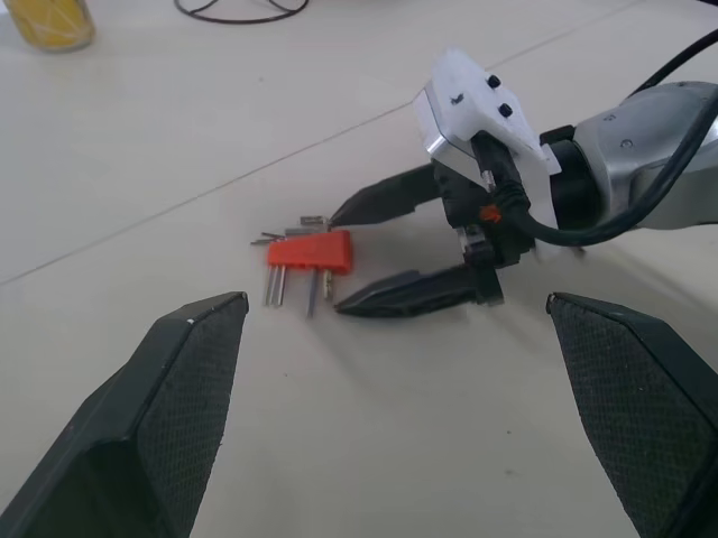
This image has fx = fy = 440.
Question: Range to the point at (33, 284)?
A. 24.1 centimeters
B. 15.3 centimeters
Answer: A

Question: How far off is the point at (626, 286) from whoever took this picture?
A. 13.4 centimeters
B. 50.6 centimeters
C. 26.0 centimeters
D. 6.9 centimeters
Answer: C

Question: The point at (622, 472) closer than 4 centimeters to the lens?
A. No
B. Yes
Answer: A

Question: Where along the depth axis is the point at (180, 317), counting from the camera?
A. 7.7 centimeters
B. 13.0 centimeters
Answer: A

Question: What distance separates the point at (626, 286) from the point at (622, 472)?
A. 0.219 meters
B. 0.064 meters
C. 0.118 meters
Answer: A

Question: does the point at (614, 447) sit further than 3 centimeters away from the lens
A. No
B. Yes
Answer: B

